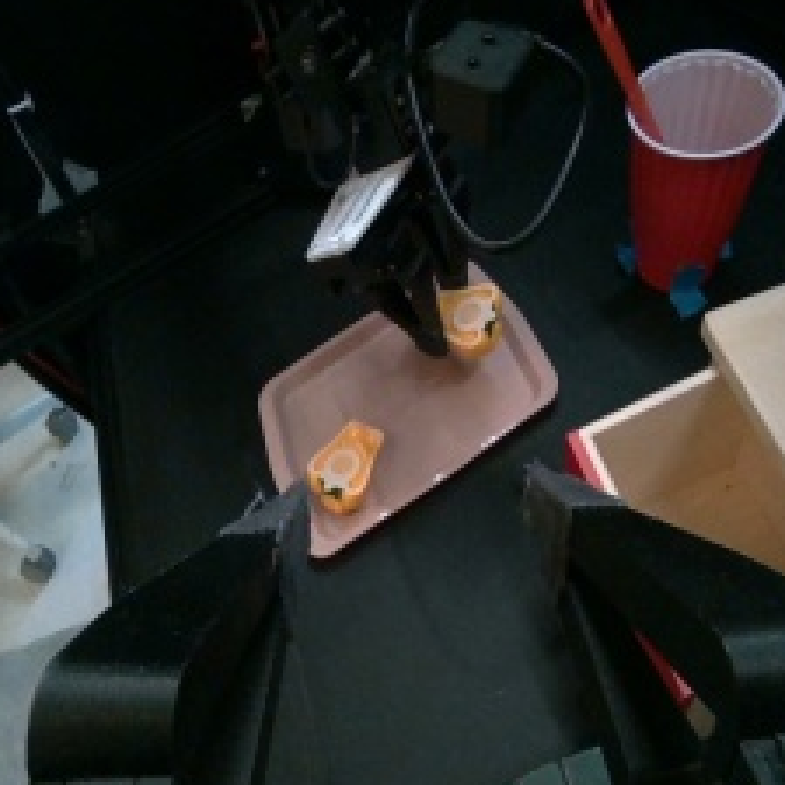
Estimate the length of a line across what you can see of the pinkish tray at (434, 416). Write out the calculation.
True size ≈ 14.2 cm
Opposite edges: (346, 328), (445, 476)
Size in pixels = √((445 - 346)² + (476 - 328)²) = 178 px
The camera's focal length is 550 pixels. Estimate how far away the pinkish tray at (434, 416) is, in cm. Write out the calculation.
Distance = focal length × true size / size in pixels = 550 × 14.2 / 178 = 43.9 cm
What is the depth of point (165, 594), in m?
0.09
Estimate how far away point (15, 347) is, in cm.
56.7
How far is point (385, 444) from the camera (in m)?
0.41
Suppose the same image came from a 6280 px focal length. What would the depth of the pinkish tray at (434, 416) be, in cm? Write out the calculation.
Distance = focal length × true size / size in pixels = 6280 × 14.2 / 178 = 501.0 cm
